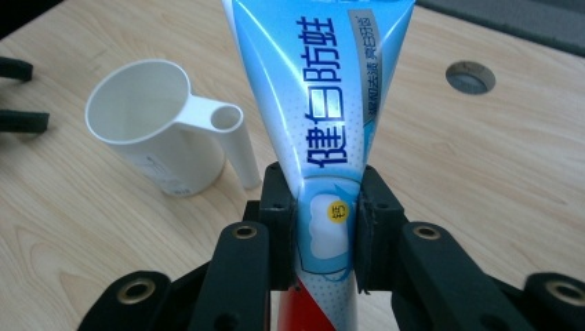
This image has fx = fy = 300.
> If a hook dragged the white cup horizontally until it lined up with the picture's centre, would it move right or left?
right
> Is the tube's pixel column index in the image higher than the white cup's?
yes
